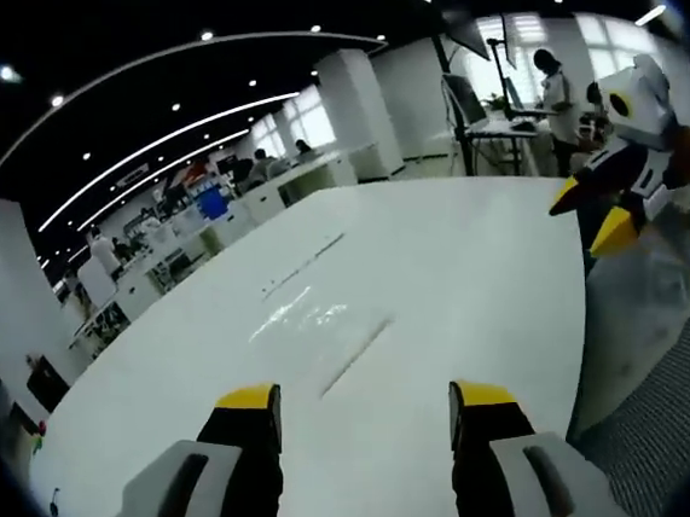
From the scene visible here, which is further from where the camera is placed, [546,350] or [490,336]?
[490,336]

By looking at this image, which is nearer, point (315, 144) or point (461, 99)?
point (461, 99)

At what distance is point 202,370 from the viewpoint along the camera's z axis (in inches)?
15.83

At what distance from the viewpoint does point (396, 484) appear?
16.3cm

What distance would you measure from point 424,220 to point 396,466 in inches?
21.43

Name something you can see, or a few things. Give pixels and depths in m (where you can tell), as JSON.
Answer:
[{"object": "grey mesh chair", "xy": [673, 400]}, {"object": "round white table", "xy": [450, 267], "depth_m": 0.419}, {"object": "clear resealable bag", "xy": [317, 319]}]

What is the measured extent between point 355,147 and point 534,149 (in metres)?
3.253

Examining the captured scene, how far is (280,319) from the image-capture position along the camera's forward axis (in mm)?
463

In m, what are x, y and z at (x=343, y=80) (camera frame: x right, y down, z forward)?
(-0.075, -3.356, 3.988)

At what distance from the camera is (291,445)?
23.4 cm

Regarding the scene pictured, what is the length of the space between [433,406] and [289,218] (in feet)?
3.219

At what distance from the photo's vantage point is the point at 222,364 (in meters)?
0.400

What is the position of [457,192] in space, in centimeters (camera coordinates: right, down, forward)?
(33.7, -20.3, 70.8)

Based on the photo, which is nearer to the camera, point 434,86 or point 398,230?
point 398,230

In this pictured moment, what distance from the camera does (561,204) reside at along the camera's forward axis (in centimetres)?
18.4

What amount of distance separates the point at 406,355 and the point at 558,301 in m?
0.230

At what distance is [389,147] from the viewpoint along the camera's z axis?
4.629 meters

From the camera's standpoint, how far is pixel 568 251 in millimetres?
323
